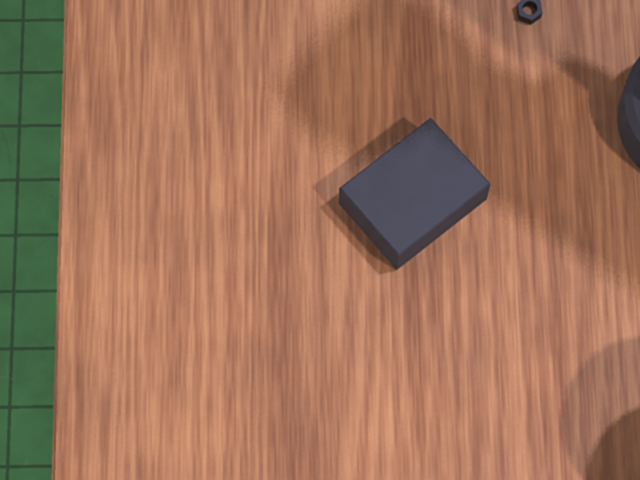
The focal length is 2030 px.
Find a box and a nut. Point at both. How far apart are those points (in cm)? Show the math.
Box: at (413, 193), depth ≈ 106.3 cm
Nut: at (527, 17), depth ≈ 111.6 cm
Offset across the image ≈ 11.8 cm
Depth offset = 111.6 − 106.3 = 5.3 cm
Straight-line distance = √(offset across the image² + depth offset²) = √(11.8² + 5.3²) = 12.9 cm
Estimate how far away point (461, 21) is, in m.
1.12
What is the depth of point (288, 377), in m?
1.06
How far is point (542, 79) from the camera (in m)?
1.11
